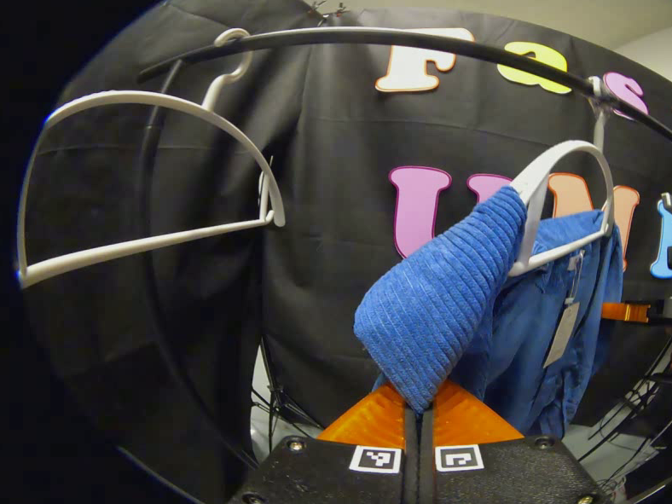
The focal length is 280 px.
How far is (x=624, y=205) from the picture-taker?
1.269ft

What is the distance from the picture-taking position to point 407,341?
0.317 ft

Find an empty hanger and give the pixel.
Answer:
(154, 186)

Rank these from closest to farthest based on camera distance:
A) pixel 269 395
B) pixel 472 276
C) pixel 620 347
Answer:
1. pixel 472 276
2. pixel 620 347
3. pixel 269 395

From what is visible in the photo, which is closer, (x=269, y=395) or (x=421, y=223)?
(x=421, y=223)

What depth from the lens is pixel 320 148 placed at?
0.65m

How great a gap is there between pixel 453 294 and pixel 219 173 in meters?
0.58

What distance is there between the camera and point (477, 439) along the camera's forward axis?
0.212 feet

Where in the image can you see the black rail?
[419,39]

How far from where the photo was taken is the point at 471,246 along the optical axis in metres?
0.10

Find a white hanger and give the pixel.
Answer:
(568, 194)

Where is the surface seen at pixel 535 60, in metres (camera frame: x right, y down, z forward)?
(0.137, -0.177, 0.117)

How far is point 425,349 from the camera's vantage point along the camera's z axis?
3.73 inches

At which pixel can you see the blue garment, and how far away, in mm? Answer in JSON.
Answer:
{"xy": [470, 297], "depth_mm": 94}

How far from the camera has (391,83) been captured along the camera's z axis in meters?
0.57

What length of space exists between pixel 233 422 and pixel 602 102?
1.01 m

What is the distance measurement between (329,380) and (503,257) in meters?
0.80

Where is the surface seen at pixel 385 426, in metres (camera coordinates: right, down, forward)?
(0.013, 0.077, 0.084)

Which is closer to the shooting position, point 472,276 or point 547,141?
point 472,276

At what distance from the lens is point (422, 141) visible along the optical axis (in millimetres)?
568

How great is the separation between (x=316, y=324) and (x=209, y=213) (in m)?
0.42
